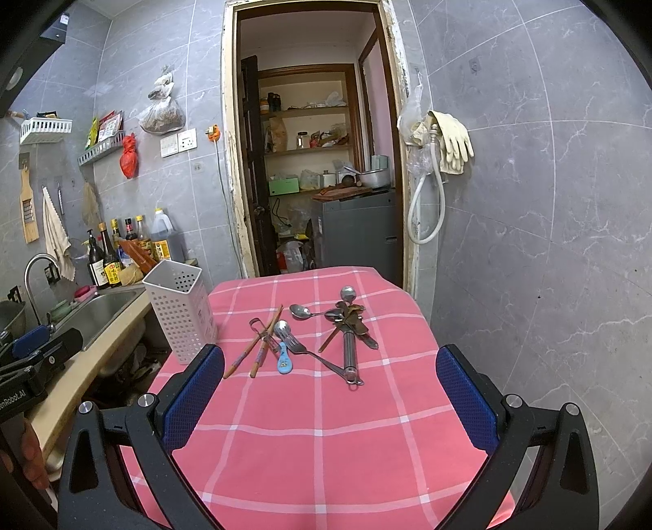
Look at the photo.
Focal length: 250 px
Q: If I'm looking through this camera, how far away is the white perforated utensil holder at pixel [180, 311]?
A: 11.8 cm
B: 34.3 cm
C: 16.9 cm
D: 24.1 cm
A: B: 34.3 cm
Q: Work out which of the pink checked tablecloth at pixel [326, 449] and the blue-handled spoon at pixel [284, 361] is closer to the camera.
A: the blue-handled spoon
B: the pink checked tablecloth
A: B: the pink checked tablecloth
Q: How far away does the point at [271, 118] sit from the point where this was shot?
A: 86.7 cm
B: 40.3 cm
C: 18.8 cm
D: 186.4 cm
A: D: 186.4 cm
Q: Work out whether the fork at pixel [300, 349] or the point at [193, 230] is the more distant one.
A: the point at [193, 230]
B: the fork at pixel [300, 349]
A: A: the point at [193, 230]
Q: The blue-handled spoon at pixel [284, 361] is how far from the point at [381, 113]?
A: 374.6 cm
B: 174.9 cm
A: B: 174.9 cm
